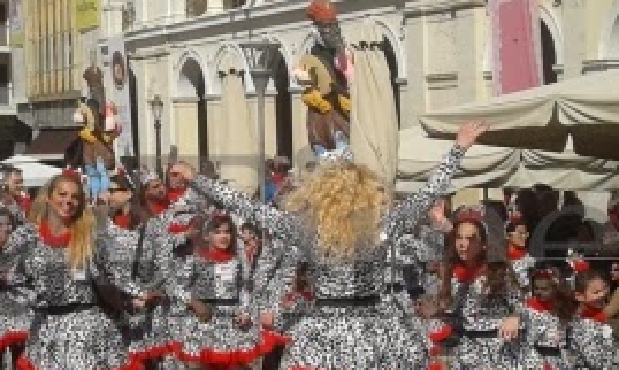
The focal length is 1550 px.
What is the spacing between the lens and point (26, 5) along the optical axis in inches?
2163

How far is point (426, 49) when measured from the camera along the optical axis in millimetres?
27985

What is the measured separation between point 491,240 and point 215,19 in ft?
91.8

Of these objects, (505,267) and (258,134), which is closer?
(505,267)

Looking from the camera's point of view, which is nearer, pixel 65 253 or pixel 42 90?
pixel 65 253

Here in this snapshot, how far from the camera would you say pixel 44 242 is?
8.94 metres

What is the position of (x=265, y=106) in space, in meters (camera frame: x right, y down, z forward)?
(-0.98, -1.76, 34.99)

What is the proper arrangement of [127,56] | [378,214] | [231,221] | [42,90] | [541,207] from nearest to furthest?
[378,214], [231,221], [541,207], [127,56], [42,90]

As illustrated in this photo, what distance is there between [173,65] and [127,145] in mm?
7411

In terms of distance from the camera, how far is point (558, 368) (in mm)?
8779

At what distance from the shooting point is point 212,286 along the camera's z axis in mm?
10620

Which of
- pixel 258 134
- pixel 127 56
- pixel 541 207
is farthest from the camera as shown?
pixel 127 56

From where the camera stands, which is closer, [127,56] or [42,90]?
[127,56]

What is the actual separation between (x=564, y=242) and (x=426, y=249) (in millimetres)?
6688

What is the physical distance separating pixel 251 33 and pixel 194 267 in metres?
24.2

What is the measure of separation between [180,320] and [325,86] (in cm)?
200

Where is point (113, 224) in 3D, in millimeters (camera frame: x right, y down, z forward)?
(-1378, 276, 10914)

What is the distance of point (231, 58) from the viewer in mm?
35679

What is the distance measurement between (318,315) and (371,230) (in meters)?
0.51

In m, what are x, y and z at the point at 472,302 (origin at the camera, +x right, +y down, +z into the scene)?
(0.90, 0.65, 8.51)

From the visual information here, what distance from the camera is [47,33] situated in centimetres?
5277

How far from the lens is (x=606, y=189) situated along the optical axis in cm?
2295

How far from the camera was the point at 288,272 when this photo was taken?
32.1ft
